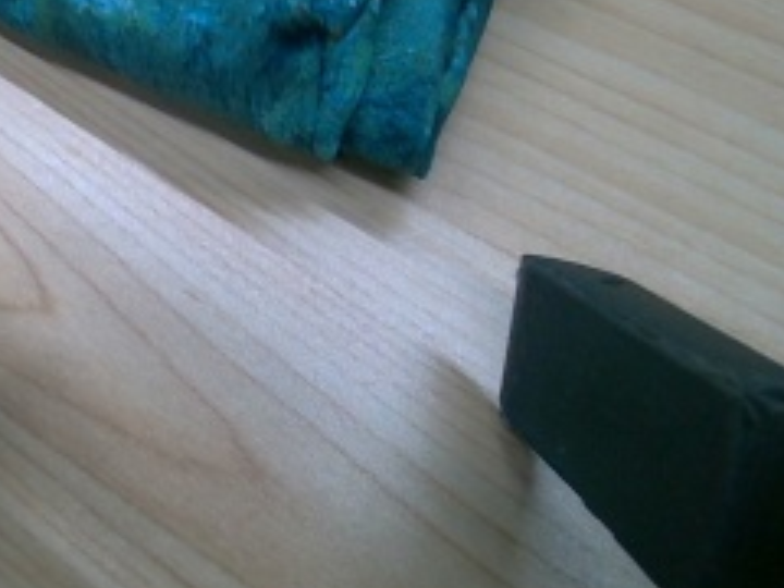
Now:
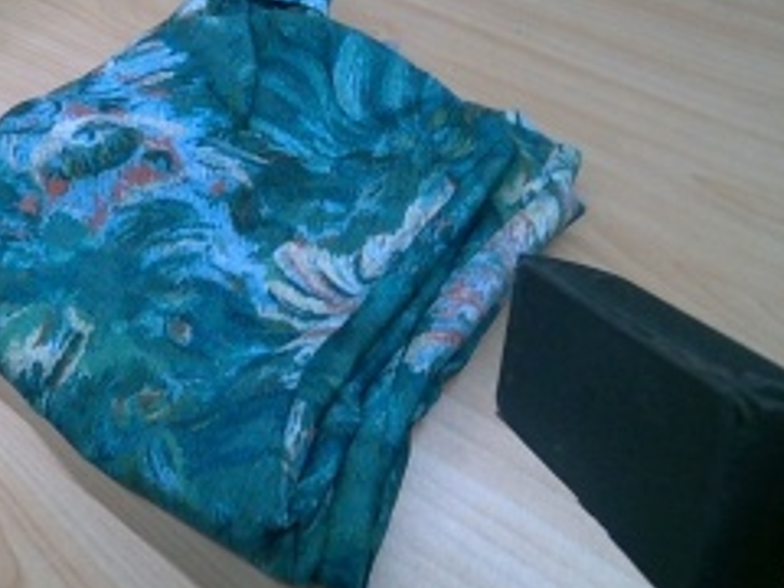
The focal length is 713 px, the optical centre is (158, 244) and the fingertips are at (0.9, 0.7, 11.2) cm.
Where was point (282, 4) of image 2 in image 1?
out of view
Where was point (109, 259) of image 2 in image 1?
out of view
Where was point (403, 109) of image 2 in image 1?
out of view
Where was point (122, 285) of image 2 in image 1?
out of view
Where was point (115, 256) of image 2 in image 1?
out of view
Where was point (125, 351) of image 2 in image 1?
out of view
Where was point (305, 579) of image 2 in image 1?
[334, 135]
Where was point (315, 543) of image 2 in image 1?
[353, 69]
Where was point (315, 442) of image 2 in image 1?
out of view
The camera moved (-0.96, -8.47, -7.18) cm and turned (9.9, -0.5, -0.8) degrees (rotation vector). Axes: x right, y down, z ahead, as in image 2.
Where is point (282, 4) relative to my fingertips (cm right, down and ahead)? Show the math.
Match in image 1: out of view, so can't triangulate
Depth by eye: about 31.8 cm
Right of the camera = (x - centre x) * depth / focal length = (282 - 158) * 31.8 / 713 = 5.5 cm
Down from the camera = (y - centre y) * depth / focal length = (4 - 244) * 31.8 / 713 = -10.7 cm
Offset = (right, down, depth) - fingertips = (5.5, -10.7, 31.8) - (0.9, 0.7, 11.2) = (4.6, -11.4, 20.6) cm
Between the fingers? no
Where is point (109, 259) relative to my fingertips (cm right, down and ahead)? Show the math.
Match in image 1: out of view, so can't triangulate
Depth by eye: about 25.2 cm
Right of the camera = (x - centre x) * depth / focal length = (109 - 158) * 25.2 / 713 = -1.7 cm
Down from the camera = (y - centre y) * depth / focal length = (259 - 244) * 25.2 / 713 = 0.5 cm
Offset = (right, down, depth) - fingertips = (-1.7, 0.5, 25.2) - (0.9, 0.7, 11.2) = (-2.6, -0.2, 14.0) cm
Between the fingers? no
